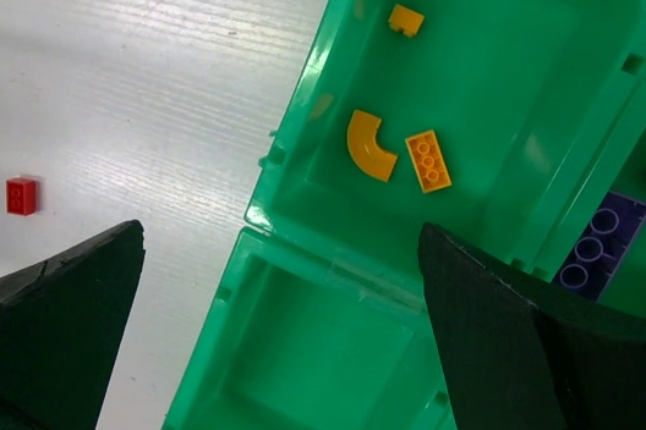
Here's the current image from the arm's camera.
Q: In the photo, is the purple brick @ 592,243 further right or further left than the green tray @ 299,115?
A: right
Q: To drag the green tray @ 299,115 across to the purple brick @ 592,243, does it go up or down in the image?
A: down
